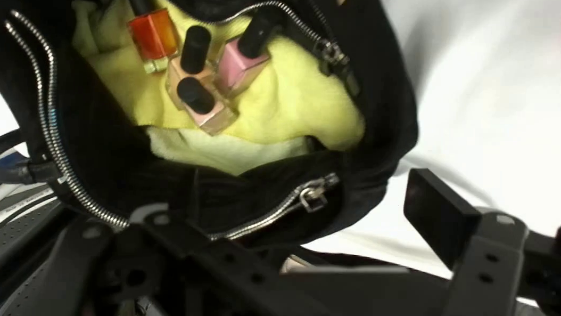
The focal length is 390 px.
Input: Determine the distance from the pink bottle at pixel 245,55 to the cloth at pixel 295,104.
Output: About 2.4 in
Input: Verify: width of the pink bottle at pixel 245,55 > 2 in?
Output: No
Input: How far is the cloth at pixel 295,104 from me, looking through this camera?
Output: About 11.8 in
